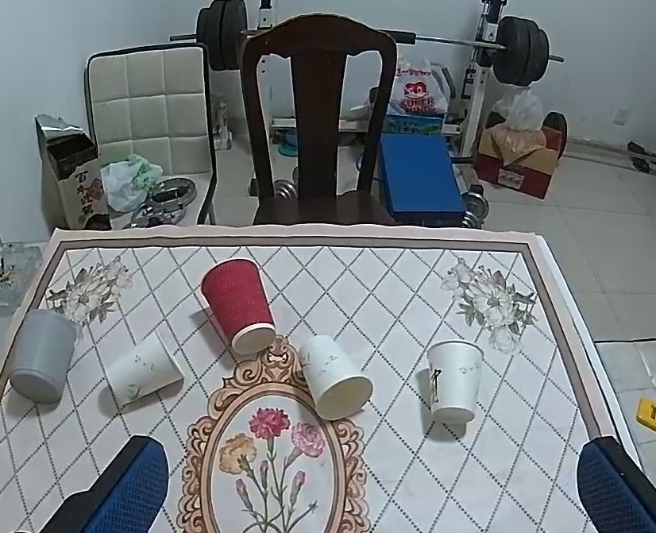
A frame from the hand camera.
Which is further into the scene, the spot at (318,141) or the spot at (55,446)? spot at (318,141)
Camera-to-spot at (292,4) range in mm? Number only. 2085
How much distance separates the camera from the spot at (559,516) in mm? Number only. 471
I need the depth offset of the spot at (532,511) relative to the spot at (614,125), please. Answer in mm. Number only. -2046
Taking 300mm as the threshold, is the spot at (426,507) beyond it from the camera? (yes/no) Yes
